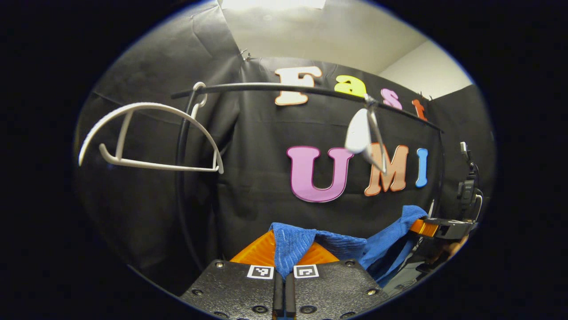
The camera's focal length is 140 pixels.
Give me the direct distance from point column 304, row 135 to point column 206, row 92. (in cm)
48.1
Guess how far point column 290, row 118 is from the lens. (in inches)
24.7
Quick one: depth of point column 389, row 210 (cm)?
59.8
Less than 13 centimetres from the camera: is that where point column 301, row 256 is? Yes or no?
Yes
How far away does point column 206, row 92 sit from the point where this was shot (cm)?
20.4
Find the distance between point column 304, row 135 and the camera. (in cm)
62.3
